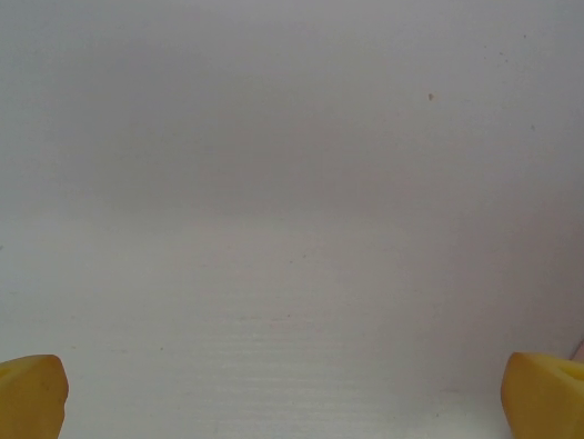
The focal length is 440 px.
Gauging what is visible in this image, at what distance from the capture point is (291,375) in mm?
195

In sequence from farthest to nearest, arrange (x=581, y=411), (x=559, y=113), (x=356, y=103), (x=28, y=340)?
(x=559, y=113), (x=356, y=103), (x=28, y=340), (x=581, y=411)

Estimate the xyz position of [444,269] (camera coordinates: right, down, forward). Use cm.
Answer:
(7.5, 2.4, 21.8)

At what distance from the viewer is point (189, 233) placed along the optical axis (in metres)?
0.192

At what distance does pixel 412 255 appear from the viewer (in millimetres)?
215

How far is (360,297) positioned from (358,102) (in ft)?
0.310

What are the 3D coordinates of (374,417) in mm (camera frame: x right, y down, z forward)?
(38, 91, 202)

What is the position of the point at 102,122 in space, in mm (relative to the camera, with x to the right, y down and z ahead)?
(-84, -43, 188)

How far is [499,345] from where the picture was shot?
0.220 m

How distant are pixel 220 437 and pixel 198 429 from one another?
0.010 metres

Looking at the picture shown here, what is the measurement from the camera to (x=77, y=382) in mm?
174

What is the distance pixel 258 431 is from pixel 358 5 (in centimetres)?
21.0

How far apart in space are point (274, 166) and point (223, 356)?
0.291ft

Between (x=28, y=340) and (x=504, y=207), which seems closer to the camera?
(x=28, y=340)

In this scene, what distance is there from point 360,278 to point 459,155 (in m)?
0.083

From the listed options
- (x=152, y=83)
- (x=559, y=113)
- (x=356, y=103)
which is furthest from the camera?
(x=559, y=113)

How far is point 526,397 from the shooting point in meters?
0.087

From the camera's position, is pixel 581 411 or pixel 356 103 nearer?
pixel 581 411

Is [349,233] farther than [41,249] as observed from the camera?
Yes

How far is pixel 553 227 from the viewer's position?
23.5 cm

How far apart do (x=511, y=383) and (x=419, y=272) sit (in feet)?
0.405

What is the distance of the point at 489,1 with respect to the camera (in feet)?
0.791

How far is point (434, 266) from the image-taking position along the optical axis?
0.217 m
